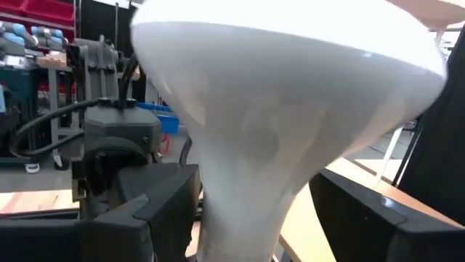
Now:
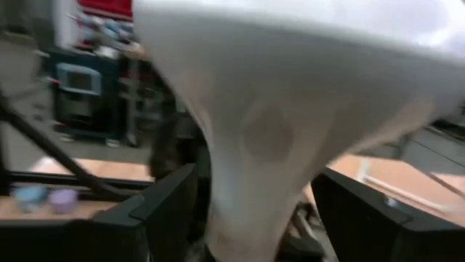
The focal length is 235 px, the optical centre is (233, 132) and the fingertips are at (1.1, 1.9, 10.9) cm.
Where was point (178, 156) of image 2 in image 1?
[103, 174]
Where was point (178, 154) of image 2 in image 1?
[103, 173]
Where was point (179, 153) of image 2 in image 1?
[102, 172]
